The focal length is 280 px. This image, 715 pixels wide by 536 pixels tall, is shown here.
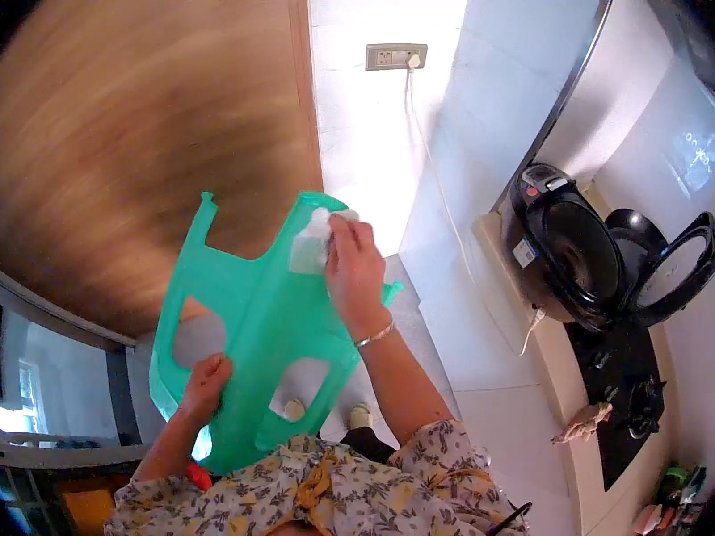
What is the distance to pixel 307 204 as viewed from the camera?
13.56 inches

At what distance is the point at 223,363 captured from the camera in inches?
12.37

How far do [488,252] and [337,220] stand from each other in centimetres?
45.7

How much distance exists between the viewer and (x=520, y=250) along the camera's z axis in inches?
18.14

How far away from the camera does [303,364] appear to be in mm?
1084

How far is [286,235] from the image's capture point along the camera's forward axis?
0.356 m

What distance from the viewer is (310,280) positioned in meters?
0.348

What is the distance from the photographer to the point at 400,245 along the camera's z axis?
142.1 cm

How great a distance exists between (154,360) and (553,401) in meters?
0.856

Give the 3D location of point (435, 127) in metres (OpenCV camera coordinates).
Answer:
(0.233, -0.420, 0.719)

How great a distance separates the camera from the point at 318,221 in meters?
0.310

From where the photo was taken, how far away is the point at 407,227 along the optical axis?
4.127 ft

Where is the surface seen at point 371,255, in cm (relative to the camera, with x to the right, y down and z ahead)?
(1.6, -1.4, 30.6)

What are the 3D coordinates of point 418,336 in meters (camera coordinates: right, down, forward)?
(0.305, 0.343, 1.327)

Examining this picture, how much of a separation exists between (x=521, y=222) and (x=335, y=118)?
51.2cm
